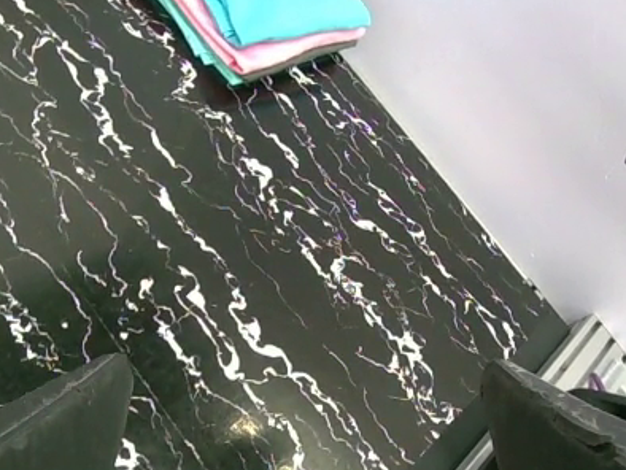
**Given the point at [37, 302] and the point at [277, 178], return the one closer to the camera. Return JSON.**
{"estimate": "point at [37, 302]"}

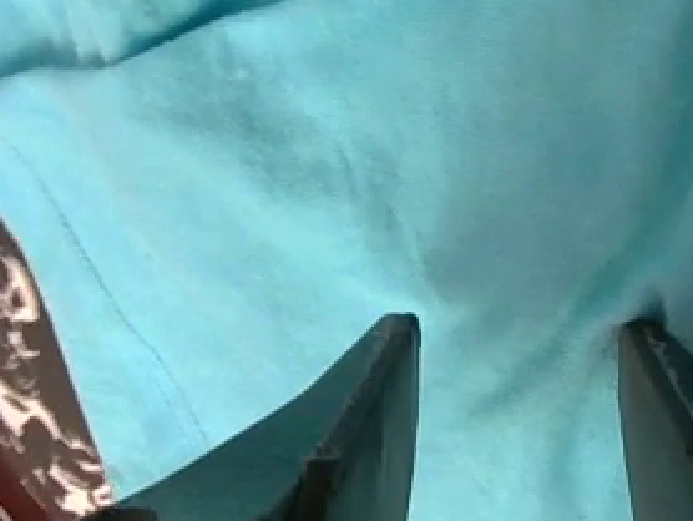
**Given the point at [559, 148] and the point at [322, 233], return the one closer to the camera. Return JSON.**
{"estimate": "point at [559, 148]"}

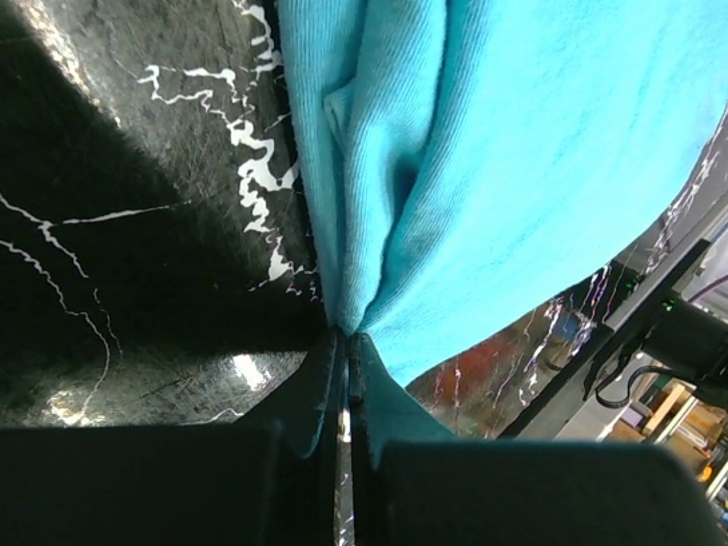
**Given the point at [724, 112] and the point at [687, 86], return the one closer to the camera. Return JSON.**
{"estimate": "point at [687, 86]"}

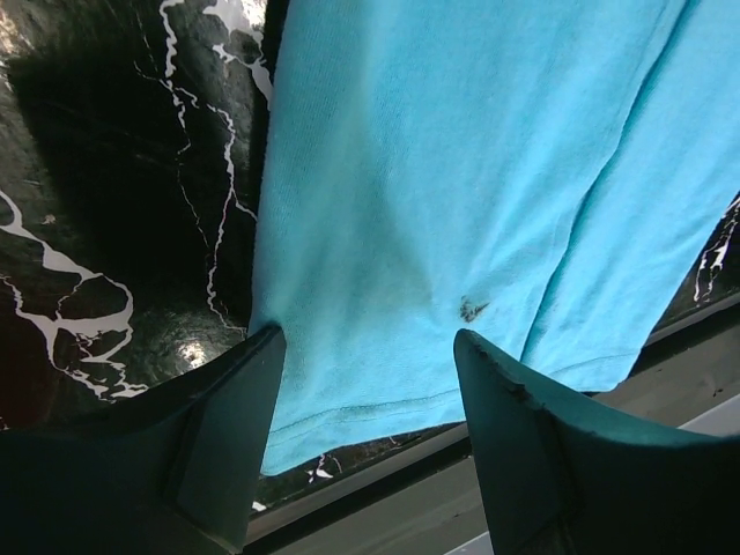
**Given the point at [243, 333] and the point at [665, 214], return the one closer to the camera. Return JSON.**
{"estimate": "point at [243, 333]"}

